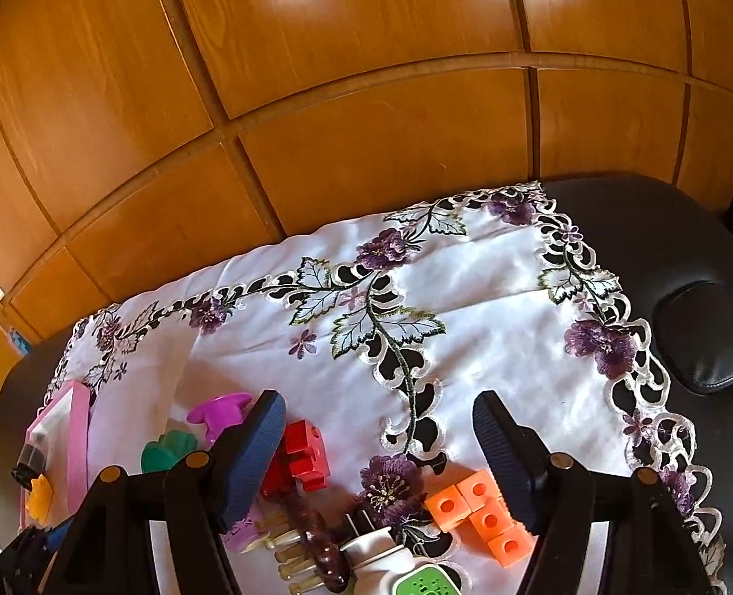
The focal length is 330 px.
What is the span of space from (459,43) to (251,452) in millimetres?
427

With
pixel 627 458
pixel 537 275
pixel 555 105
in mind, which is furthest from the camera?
pixel 555 105

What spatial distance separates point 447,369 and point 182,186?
0.404 m

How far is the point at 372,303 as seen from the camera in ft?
0.955

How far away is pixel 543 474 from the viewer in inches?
2.54

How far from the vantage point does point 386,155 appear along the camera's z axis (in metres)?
0.388

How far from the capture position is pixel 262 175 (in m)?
0.390

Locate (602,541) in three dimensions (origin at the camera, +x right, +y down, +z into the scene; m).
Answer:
(0.137, 0.143, 0.110)

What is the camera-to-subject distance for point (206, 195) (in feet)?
1.297

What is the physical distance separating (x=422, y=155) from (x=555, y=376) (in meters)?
0.316

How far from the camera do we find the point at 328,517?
0.571 feet

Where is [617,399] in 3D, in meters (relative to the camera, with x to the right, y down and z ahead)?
(0.174, 0.070, 0.167)

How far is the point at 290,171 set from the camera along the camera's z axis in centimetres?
39.0

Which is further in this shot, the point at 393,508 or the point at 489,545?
the point at 393,508

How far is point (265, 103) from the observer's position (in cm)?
32.3

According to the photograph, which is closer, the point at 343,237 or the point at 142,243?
the point at 343,237

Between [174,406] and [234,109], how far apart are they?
337 mm

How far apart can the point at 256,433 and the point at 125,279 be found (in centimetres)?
55.4

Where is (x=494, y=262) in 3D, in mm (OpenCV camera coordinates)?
(118, -33, 283)

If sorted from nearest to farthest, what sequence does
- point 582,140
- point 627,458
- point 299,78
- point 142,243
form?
point 627,458 < point 299,78 < point 582,140 < point 142,243

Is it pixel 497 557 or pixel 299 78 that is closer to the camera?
pixel 497 557

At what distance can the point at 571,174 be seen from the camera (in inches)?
16.00

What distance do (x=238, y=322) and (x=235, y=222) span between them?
0.592 ft
